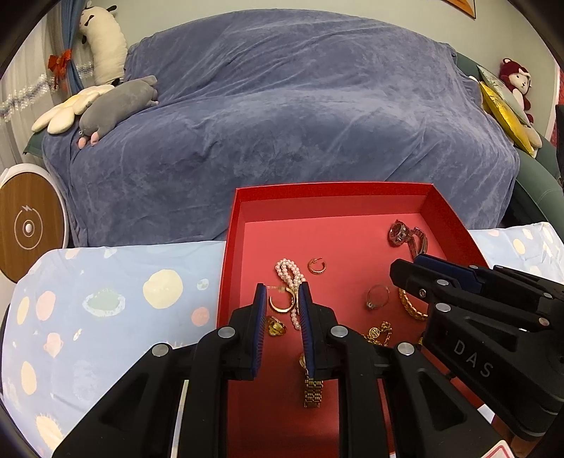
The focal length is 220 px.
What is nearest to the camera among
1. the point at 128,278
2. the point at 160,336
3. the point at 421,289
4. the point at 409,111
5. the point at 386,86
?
the point at 421,289

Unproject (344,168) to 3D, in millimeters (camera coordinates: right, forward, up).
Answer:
(183, 615, 205)

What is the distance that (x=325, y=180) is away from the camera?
2.087 ft

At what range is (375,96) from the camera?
2.252 ft

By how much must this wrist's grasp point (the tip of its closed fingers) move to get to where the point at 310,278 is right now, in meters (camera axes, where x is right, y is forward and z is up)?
(0.025, 0.074, -0.004)

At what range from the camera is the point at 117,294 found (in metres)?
0.19

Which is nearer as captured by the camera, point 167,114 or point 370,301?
point 370,301

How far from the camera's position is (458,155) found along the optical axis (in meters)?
0.57

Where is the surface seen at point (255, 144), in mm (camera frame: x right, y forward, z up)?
(-79, 582, 264)

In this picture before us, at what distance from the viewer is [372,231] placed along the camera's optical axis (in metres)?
0.24

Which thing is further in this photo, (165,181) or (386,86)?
(386,86)

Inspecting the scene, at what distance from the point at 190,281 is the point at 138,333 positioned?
0.08 m

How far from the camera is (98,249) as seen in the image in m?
0.23

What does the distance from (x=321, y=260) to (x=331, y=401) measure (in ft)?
0.44

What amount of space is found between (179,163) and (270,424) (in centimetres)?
68.9

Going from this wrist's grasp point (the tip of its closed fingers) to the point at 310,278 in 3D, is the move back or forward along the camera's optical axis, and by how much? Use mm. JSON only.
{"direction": "forward", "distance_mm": 73}

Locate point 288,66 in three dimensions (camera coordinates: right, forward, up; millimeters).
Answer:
(20, 727, 728)

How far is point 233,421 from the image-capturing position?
113 mm

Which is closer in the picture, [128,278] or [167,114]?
[128,278]

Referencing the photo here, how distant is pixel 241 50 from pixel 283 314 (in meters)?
1.06

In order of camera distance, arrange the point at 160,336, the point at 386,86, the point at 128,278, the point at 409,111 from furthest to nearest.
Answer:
1. the point at 386,86
2. the point at 409,111
3. the point at 128,278
4. the point at 160,336

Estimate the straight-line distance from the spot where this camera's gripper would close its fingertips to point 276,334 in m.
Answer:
0.06

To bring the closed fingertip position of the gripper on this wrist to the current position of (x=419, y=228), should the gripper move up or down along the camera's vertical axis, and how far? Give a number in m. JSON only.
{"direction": "up", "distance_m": 0.046}

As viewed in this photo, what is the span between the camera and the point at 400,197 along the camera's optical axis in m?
0.24

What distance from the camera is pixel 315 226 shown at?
0.25 metres

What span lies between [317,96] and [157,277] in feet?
2.42

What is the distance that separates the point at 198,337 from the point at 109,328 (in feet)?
0.36
